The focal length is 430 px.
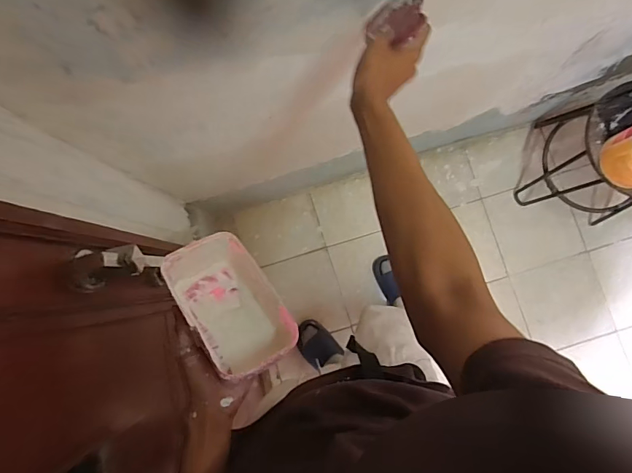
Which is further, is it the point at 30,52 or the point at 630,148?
the point at 630,148

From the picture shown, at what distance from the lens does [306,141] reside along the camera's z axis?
1.16 meters

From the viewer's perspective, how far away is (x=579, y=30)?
35.22 inches

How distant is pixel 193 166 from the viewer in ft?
3.49

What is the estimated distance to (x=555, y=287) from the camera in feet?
4.73

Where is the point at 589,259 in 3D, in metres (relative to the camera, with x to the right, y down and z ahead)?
(0.995, 0.084, 1.543)

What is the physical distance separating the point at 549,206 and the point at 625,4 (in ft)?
2.44

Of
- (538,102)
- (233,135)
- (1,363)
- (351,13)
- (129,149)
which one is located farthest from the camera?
(538,102)

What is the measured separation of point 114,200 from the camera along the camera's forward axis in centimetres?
83.8

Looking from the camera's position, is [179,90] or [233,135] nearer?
[179,90]

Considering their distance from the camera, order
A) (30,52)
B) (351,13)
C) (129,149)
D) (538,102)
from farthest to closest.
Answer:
(538,102) > (129,149) > (351,13) > (30,52)

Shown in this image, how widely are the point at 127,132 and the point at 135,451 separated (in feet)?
1.78

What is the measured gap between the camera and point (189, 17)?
53.8 centimetres

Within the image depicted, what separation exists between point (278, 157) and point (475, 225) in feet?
2.70

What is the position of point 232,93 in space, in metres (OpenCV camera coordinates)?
(-0.151, -0.260, 0.782)

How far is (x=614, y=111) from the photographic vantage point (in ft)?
3.63

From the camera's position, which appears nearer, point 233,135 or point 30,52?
point 30,52

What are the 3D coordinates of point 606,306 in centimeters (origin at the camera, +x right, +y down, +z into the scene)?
(103.6, 25.1, 150.9)

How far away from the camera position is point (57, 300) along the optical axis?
0.44m

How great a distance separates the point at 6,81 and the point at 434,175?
125.6cm

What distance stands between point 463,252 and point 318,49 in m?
0.45

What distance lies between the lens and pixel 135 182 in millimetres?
927

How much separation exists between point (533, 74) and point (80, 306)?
111.5 cm
